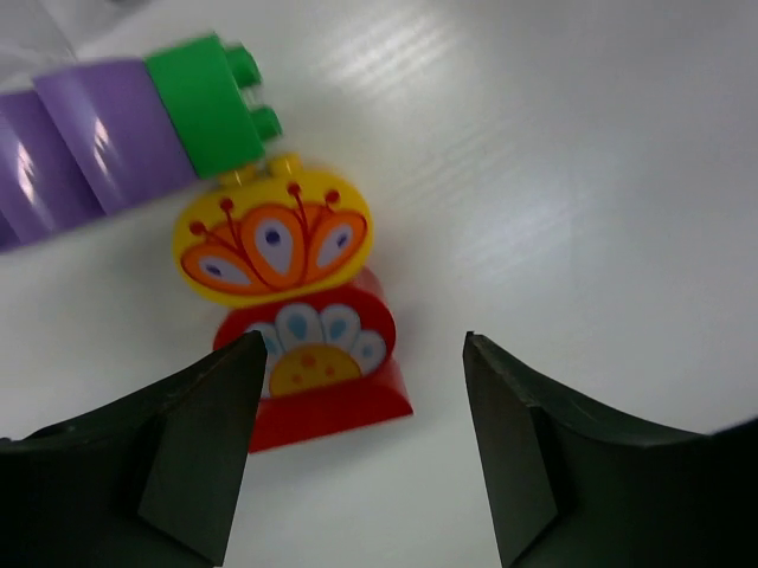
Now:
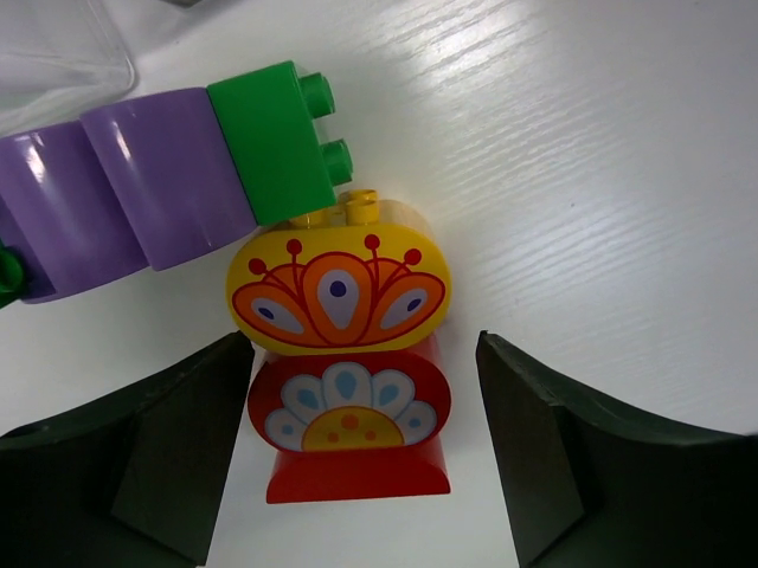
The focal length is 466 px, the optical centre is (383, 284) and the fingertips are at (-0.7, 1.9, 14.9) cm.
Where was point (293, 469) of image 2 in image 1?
[266, 416]
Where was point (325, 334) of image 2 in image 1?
[269, 281]
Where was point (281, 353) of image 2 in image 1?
[234, 305]
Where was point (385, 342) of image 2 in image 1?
[324, 279]
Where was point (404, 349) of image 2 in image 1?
[343, 285]
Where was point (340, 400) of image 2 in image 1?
[295, 341]
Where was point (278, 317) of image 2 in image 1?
[225, 272]
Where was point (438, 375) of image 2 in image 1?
[378, 304]
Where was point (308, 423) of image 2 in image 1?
[271, 368]
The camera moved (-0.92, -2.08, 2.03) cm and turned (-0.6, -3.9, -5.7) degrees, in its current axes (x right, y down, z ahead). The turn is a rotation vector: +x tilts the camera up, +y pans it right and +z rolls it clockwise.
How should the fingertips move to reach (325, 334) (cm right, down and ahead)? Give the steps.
Same point in image 1: (269, 281)
Lens distortion: small
With the camera's turn undone = (269, 281) rotated by (0.6, 3.9, 5.7) degrees = (303, 267)
Parallax in y = 267 - 334 = -67 px
Pixels from centre = 267 - 284 = -17 px
Depth = (focal length * move down - pixels from centre * move ahead) / parallax = (466 * (-2.08) - (-17) * 2.03) / (-67) = (-969.28 - (-34.51)) / (-67) = -934.77 / (-67) = 14.0 cm
Right of the camera = (x - centre x) * depth / focal length = (325 - 383) * 14.0 / 466 = -1.7 cm
Down from the camera = (y - centre y) * depth / focal length = (334 - 284) * 14.0 / 466 = 1.5 cm
Offset = (right, down, depth) - fingertips = (-1.7, 1.5, 14.0) - (-0.7, 1.9, 14.9) = (-1.0, -0.4, -0.9) cm
Between the fingers? maybe
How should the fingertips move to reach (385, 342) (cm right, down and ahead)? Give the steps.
Same point in image 1: (324, 279)
Lens distortion: small
With the camera's turn undone = (324, 279) rotated by (0.6, 3.9, 5.7) degrees = (357, 270)
Parallax in y = 270 - 342 = -72 px
Pixels from centre = 270 - 284 = -14 px
Depth = (focal length * move down - pixels from centre * move ahead) / parallax = (466 * (-2.08) - (-14) * 2.03) / (-72) = (-969.28 - (-28.42)) / (-72) = -940.86 / (-72) = 13.1 cm
Right of the camera = (x - centre x) * depth / focal length = (385 - 383) * 13.1 / 466 = 0.1 cm
Down from the camera = (y - centre y) * depth / focal length = (342 - 284) * 13.1 / 466 = 1.6 cm
Offset = (right, down, depth) - fingertips = (0.1, 1.6, 13.1) - (-0.7, 1.9, 14.9) = (0.8, -0.3, -1.8) cm
Between the fingers? maybe
